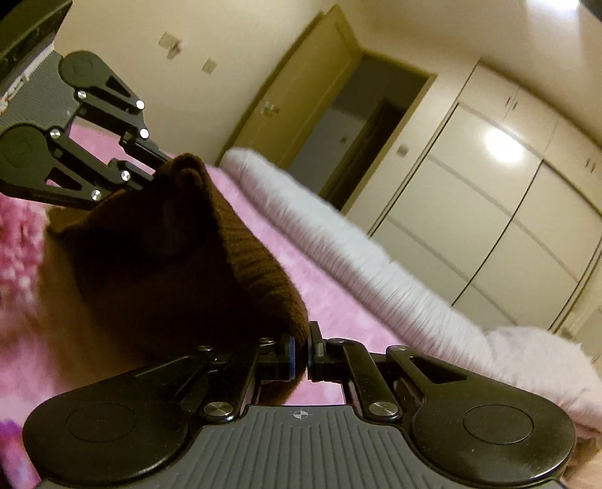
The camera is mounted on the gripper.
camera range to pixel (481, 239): 1.53 m
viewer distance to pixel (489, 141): 1.50 m
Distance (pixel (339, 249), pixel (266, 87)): 1.70 m
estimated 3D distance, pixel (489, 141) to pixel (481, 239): 0.71 m
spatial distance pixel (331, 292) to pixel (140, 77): 1.59 m
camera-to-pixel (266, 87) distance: 1.81 m
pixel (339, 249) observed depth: 0.77 m
